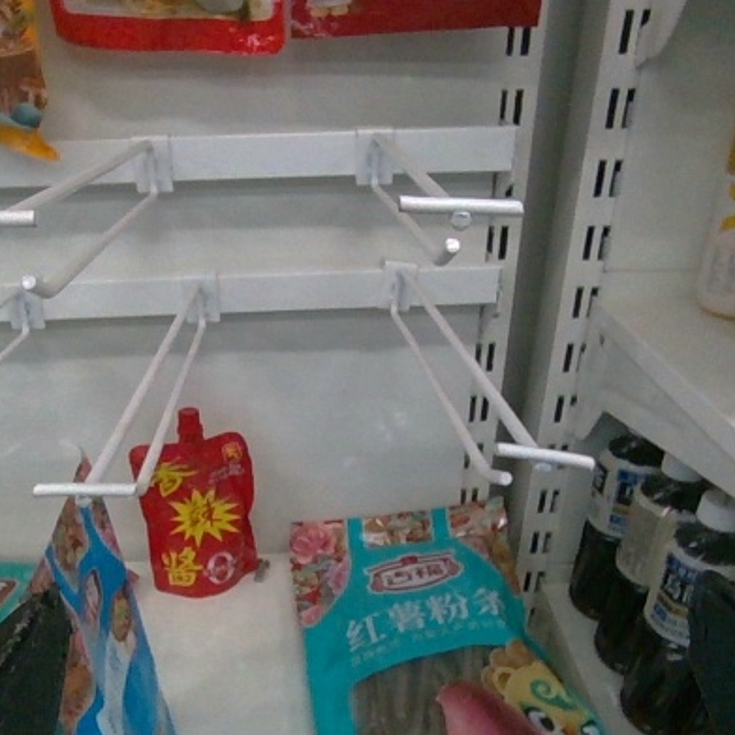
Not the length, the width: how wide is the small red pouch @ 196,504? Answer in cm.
9.3 centimetres.
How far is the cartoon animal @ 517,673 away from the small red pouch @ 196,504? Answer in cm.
28.3 centimetres.
